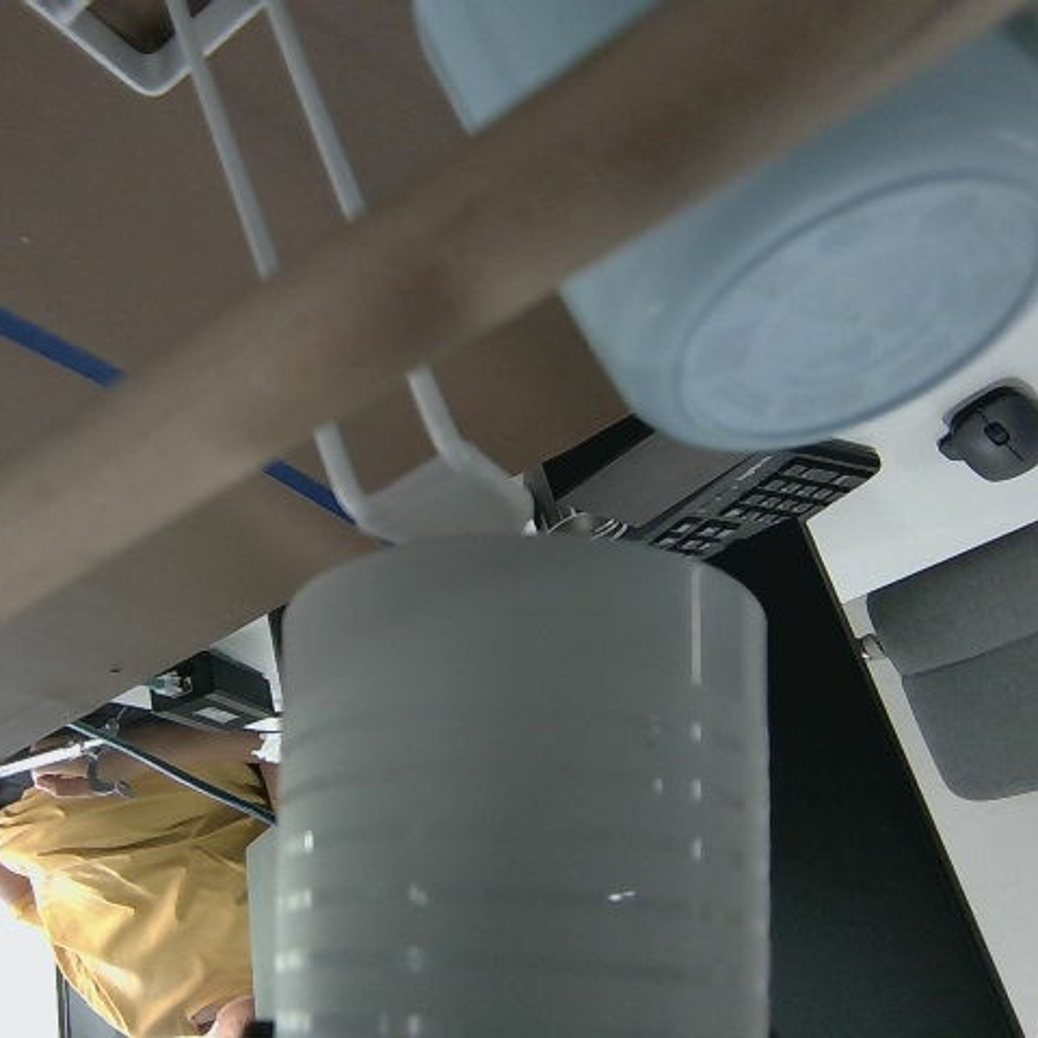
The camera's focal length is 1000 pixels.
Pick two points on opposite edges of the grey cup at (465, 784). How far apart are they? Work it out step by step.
True size: about 5.9 cm
Endpoints: (282, 784), (768, 784)
Size in pixels = 768 - 282 = 486 px
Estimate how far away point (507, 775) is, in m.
0.105
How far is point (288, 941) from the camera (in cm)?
12.0
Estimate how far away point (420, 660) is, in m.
0.111
